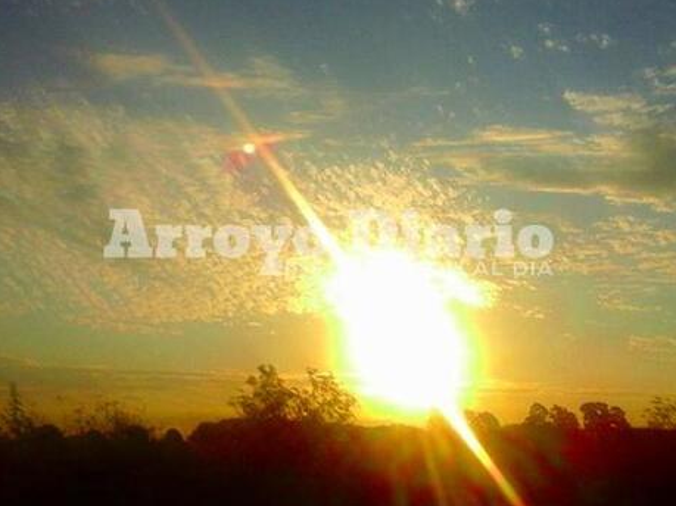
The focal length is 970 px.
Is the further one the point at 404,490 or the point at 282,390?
the point at 282,390

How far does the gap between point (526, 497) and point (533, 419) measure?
128 ft

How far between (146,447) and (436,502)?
23.3ft

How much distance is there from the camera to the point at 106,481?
19456mm

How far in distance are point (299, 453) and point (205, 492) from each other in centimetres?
744

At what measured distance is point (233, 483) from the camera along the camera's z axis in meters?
21.1

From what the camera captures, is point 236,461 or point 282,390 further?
point 282,390

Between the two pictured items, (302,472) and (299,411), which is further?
(299,411)

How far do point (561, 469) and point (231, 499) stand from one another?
1305cm

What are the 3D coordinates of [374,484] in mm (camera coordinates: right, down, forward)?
(873, 5517, 23021)

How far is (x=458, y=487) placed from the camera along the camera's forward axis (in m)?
23.8

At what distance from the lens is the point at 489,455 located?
33220mm

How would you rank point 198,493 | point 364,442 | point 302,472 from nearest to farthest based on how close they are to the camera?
point 198,493, point 302,472, point 364,442

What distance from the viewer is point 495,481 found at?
2603 cm

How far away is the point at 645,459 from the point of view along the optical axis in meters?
32.6

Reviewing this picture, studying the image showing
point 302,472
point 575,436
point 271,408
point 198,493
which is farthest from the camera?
point 575,436

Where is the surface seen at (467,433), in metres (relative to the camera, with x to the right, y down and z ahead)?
(5.46, 7.61, 40.86)

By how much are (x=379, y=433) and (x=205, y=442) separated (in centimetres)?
836

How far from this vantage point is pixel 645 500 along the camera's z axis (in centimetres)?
2270

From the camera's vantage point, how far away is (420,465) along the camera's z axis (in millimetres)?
26680

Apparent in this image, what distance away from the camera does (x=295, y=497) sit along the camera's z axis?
20.7 meters

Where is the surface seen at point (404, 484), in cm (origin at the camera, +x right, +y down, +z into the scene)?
(160, 562, 2347)

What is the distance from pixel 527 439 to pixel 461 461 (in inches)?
502
